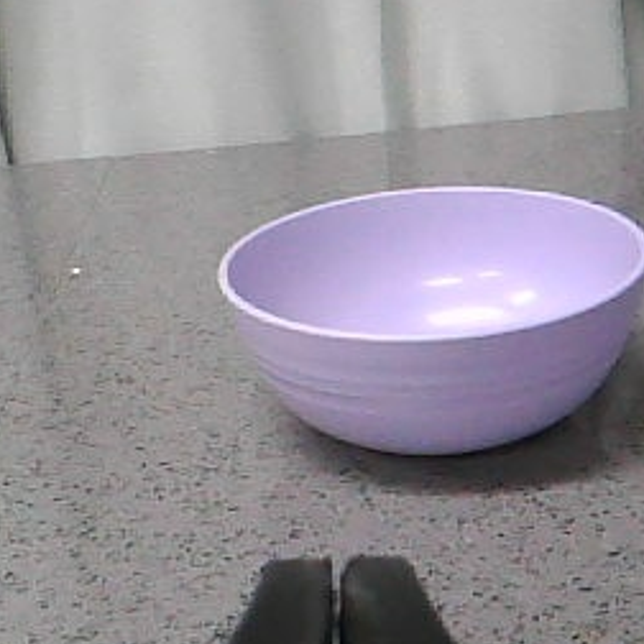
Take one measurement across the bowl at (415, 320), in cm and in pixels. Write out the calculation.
True span ≈ 11.4 cm
Endpoints: (238, 320), (635, 320)
Apparent span = 635 − 238 = 397 px
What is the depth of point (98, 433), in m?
0.432
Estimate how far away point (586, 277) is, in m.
0.423
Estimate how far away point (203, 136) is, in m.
0.780
